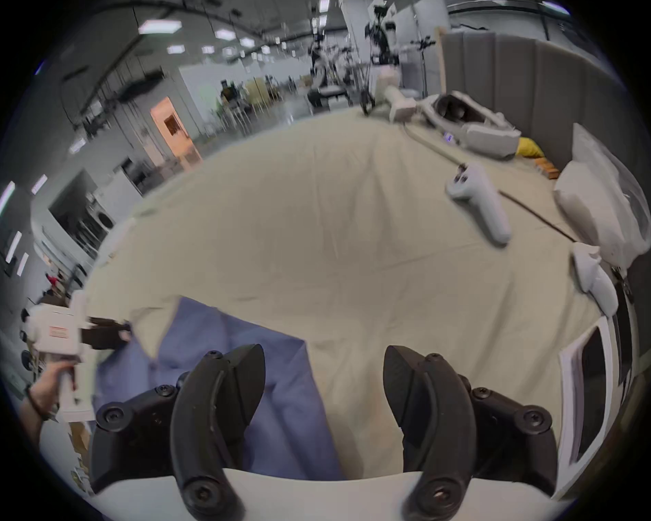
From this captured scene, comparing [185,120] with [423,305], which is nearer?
[423,305]

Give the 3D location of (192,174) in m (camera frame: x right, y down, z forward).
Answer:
(-0.520, -0.335, 0.600)

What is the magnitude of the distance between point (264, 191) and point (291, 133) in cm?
35.3

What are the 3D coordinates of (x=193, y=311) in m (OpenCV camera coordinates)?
(-0.168, 0.065, 0.207)

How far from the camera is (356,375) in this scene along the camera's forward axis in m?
0.134

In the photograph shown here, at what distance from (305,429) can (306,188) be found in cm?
31.1

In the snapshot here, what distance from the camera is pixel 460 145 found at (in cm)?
29.7

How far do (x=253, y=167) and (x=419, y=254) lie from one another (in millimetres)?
427

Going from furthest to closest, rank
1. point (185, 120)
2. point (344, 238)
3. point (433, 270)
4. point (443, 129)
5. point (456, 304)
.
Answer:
point (185, 120) > point (443, 129) > point (344, 238) > point (433, 270) > point (456, 304)

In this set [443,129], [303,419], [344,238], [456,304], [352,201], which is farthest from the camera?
[443,129]

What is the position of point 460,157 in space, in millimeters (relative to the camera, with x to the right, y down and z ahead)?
(251, -193, 272)

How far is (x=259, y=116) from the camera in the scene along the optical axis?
4.009 metres

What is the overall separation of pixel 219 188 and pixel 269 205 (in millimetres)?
216

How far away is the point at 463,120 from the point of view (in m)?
0.346

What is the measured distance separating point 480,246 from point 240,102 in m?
6.937

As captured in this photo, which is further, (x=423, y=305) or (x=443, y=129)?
(x=443, y=129)

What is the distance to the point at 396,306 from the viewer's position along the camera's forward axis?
160 millimetres

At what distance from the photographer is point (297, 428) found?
0.370 feet

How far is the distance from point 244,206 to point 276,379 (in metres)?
0.281

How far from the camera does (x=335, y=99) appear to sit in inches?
95.08

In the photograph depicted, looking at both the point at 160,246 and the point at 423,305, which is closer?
the point at 423,305

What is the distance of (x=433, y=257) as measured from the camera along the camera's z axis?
0.178m

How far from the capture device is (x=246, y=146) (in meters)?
0.593
